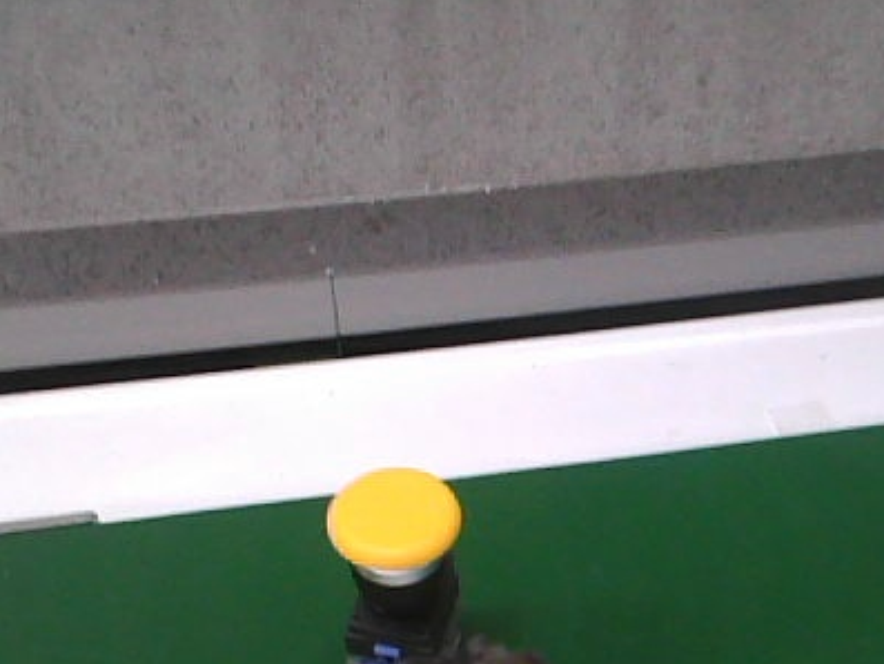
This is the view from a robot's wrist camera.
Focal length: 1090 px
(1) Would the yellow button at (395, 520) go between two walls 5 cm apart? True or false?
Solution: True
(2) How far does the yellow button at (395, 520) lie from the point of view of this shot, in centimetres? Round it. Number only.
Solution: 32
